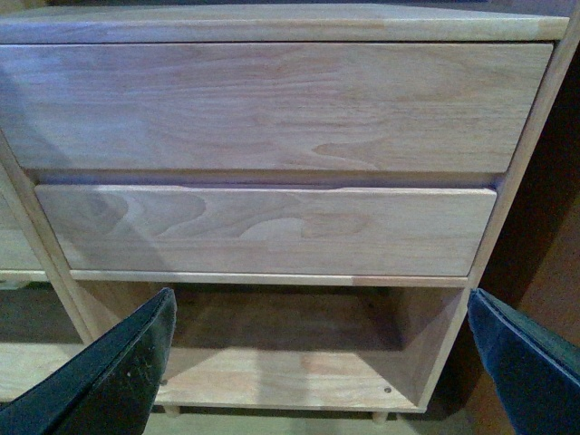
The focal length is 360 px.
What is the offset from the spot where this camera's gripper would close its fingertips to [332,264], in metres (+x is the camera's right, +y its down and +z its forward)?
(0.049, 0.035, 0.393)

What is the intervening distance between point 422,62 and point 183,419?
902mm

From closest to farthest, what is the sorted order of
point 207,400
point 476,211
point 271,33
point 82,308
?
1. point 271,33
2. point 476,211
3. point 82,308
4. point 207,400

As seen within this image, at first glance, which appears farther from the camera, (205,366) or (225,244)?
(205,366)

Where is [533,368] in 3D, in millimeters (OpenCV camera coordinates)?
(53, 32, 78)

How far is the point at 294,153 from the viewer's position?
0.39 m

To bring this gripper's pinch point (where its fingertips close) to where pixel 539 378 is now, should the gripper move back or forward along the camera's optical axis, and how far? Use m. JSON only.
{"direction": "back", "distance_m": 0.024}

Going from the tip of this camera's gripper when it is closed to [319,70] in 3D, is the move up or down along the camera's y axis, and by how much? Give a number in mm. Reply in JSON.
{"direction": "up", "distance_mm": 165}

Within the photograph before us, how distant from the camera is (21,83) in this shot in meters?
0.36

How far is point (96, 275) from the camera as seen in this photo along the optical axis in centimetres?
52.6

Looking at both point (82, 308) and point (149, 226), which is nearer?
point (149, 226)

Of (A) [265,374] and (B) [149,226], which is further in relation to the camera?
(A) [265,374]

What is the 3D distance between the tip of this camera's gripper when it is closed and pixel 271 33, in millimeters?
292

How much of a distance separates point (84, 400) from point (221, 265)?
445 mm

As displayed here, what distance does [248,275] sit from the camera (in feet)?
1.68

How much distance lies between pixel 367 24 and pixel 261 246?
284 mm

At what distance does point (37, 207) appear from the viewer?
45.4cm

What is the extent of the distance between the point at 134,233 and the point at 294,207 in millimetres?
216

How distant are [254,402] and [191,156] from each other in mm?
566

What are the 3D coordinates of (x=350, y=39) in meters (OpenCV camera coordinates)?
(0.054, -0.163, 0.321)

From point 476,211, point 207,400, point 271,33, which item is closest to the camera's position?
point 271,33

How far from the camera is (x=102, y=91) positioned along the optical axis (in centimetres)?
35.5

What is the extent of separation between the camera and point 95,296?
2.002ft

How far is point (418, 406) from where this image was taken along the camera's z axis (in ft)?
2.40

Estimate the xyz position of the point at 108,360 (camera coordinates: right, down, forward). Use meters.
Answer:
(-0.036, 0.027, 0.071)

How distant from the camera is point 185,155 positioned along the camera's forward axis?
39.6 centimetres
